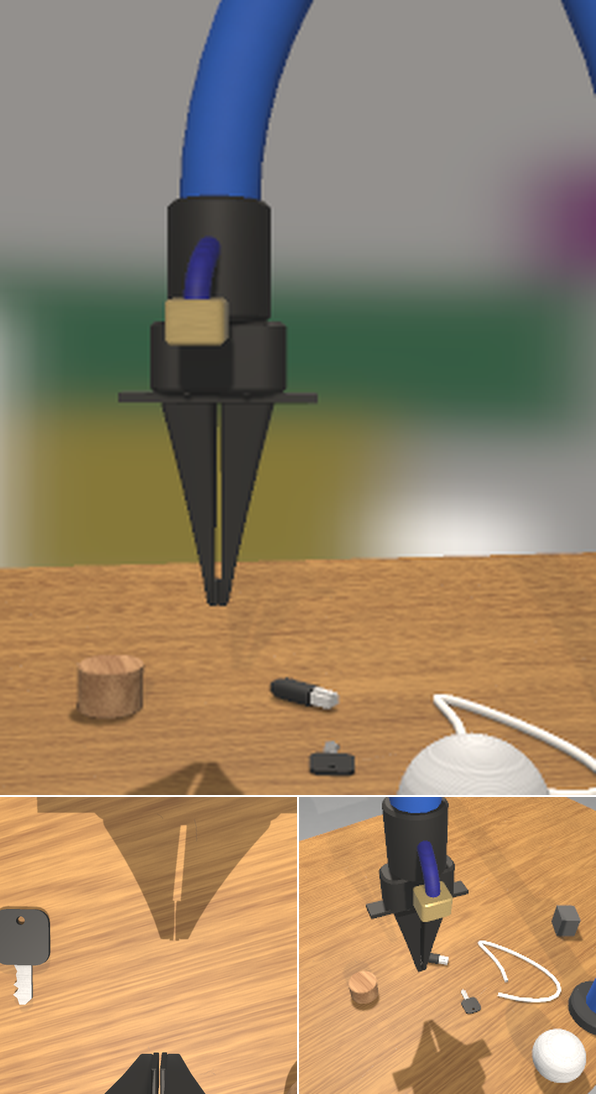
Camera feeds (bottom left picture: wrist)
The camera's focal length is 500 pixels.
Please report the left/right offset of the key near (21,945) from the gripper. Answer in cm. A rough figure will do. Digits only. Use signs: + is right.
-7
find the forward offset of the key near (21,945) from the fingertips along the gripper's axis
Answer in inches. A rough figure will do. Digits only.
3
